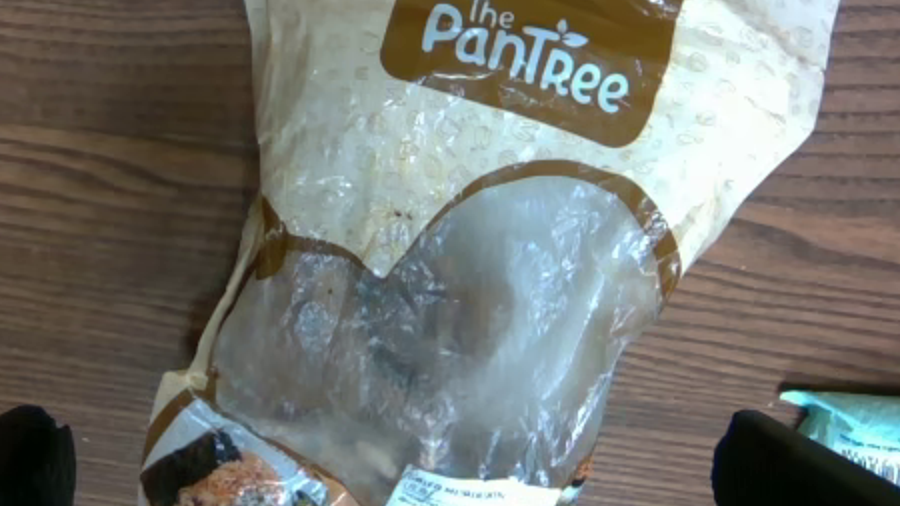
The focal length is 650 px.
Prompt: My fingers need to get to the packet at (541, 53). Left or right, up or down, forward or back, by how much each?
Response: 42 mm to the right, 38 mm up and 92 mm forward.

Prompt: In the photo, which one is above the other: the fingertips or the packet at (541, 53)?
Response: The packet at (541, 53).

